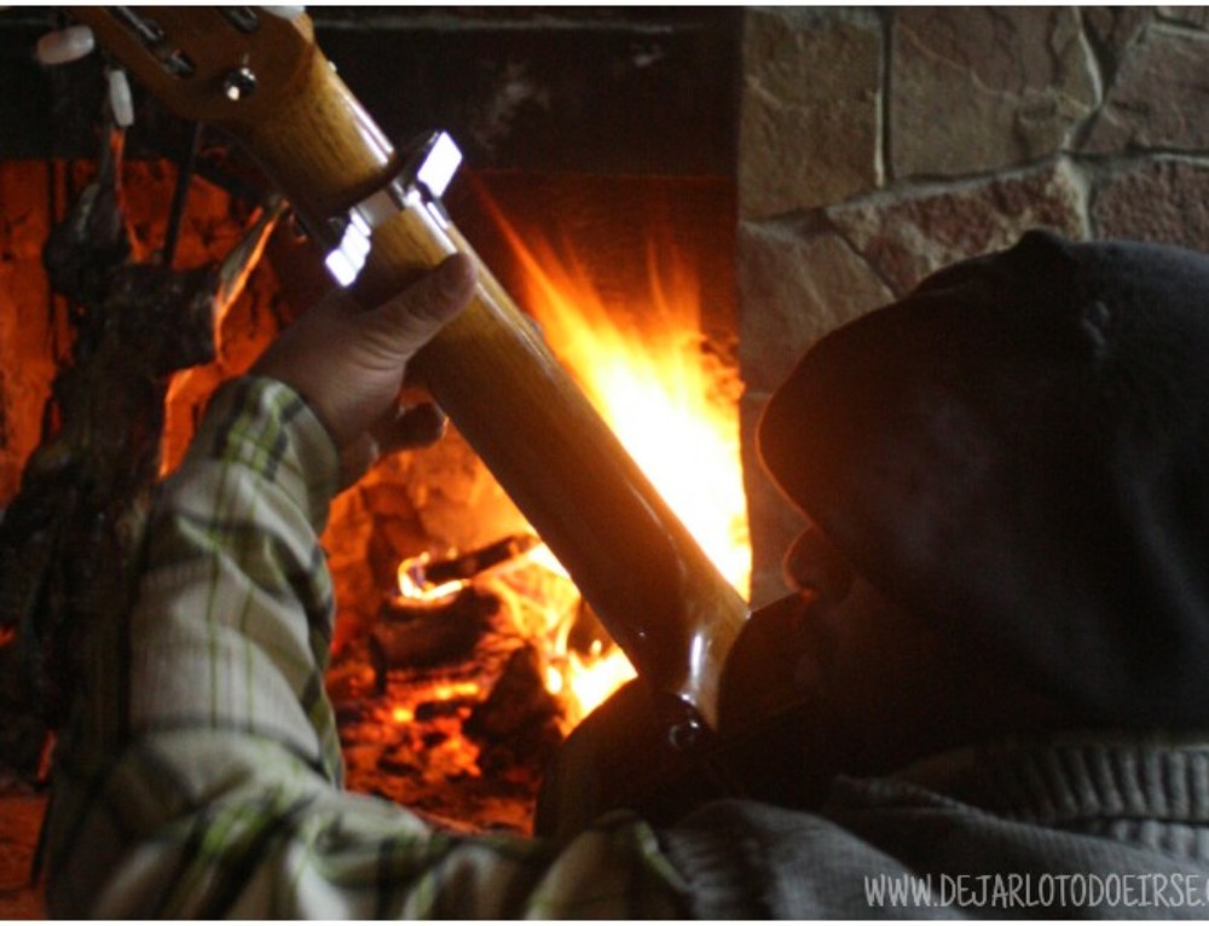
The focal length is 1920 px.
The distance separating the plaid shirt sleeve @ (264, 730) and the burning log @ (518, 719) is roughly 99 centimeters.
